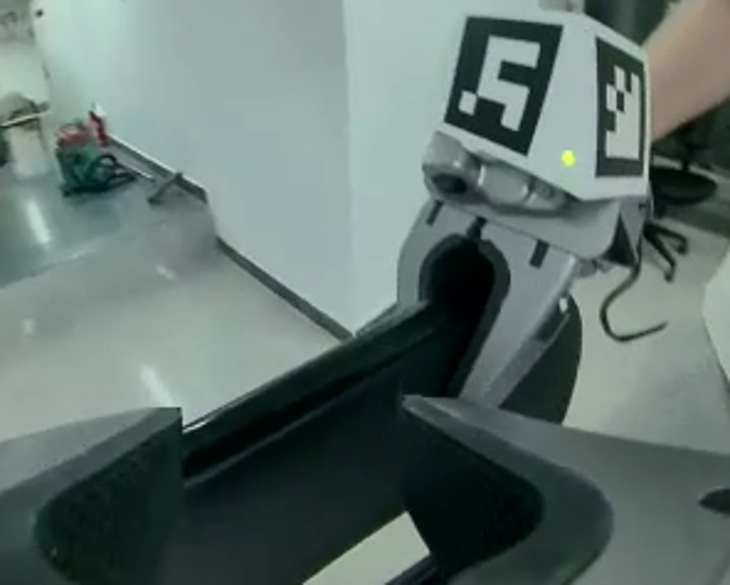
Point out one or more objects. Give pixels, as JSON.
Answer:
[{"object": "flat black seat panel", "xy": [311, 423]}]

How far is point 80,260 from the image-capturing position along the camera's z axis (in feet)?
4.64

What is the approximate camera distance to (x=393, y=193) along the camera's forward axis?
1200 mm

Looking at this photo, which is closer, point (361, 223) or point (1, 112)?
point (361, 223)

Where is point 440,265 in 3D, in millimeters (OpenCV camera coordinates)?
(41, -14, 206)

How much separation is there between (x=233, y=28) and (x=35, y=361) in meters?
1.62

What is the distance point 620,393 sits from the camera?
131.2cm

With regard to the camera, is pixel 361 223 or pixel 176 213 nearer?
pixel 361 223

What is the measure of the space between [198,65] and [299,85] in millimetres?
702

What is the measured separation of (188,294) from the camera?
1684 millimetres

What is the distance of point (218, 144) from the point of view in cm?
148.4

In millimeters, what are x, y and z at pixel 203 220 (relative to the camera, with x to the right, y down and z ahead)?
(-868, -374, 1855)

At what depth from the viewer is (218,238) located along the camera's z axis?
1967 millimetres

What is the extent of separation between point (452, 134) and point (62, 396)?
1.61 m

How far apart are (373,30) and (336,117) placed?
0.26m

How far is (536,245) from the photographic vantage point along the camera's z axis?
162 millimetres

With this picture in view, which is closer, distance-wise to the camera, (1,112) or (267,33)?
(267,33)

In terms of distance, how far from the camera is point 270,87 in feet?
3.56
